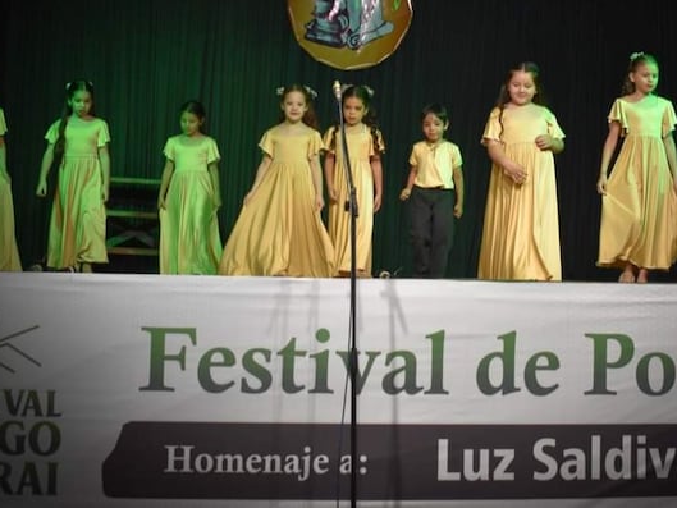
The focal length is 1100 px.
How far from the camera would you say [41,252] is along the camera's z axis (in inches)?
337

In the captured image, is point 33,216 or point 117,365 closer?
point 117,365

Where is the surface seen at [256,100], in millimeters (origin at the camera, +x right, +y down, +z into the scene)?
(-644, -1211, 8691)

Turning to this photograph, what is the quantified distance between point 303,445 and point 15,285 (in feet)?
4.07

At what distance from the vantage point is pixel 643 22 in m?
8.60

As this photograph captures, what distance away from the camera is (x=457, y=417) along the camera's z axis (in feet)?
13.9

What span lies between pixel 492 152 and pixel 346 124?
1089 millimetres

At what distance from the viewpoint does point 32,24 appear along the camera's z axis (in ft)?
28.1

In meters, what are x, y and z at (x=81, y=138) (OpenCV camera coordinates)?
(-1.60, -0.72, 6.91)

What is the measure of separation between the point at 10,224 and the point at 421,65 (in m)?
3.46

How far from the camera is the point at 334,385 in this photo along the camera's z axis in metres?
4.22

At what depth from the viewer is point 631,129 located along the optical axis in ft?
20.5

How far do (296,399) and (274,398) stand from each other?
8 cm

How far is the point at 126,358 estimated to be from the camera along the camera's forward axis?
4201mm

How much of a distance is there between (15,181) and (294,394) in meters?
5.13

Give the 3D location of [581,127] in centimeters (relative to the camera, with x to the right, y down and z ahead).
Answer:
(194, -101, 869)

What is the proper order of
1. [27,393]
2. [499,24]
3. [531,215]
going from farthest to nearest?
[499,24] → [531,215] → [27,393]

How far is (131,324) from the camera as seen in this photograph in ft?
13.8

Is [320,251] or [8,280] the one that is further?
[320,251]

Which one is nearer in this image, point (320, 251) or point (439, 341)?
point (439, 341)

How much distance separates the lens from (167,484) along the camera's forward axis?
4.15 metres

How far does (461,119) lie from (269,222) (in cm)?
262

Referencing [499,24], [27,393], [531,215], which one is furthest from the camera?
[499,24]
